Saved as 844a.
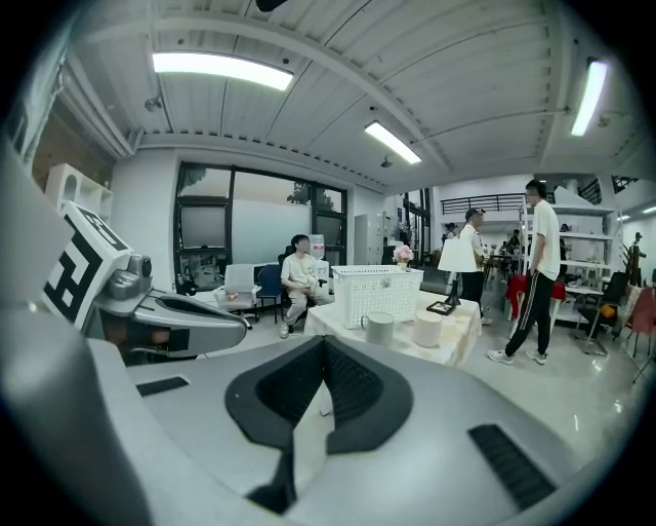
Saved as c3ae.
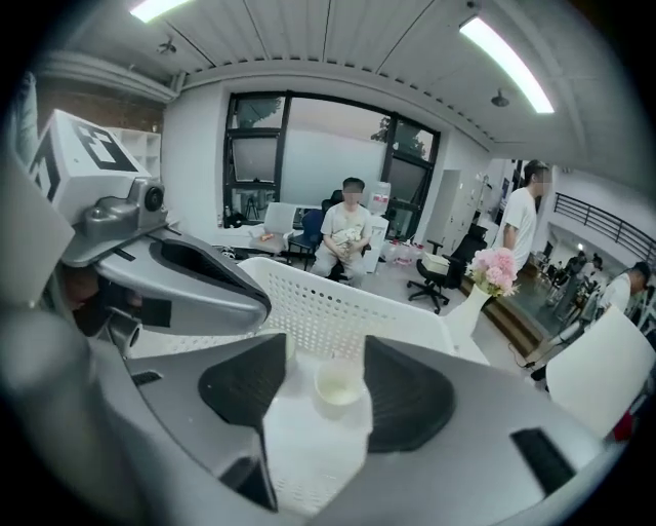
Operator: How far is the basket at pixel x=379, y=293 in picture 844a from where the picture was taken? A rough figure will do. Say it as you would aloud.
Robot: fifty-five centimetres
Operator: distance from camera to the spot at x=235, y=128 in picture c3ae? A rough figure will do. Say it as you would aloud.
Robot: one hundred seventy-seven centimetres
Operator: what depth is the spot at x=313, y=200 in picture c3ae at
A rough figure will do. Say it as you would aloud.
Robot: two hundred forty-four centimetres
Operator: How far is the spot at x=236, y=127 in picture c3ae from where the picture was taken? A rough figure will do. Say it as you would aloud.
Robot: one hundred seventy-eight centimetres
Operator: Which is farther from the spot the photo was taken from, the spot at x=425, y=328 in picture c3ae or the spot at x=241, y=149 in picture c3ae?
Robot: the spot at x=241, y=149 in picture c3ae
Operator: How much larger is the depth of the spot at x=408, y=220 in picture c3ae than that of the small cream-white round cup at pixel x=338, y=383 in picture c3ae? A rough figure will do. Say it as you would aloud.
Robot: two hundred fifty-four centimetres
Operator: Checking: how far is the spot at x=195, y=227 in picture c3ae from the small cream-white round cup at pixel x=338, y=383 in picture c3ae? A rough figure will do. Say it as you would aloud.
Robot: two hundred ninety-two centimetres
